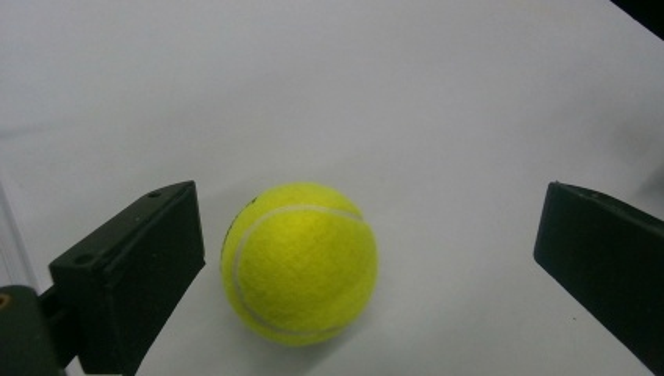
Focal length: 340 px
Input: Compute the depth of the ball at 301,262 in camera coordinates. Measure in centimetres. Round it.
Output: 12 cm
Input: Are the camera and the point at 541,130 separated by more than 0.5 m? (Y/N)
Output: N
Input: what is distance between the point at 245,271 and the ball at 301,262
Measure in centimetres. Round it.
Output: 2 cm
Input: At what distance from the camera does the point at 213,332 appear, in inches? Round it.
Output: 6 in
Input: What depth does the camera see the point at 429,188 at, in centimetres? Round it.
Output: 22 cm
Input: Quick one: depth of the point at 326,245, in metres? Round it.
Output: 0.12 m
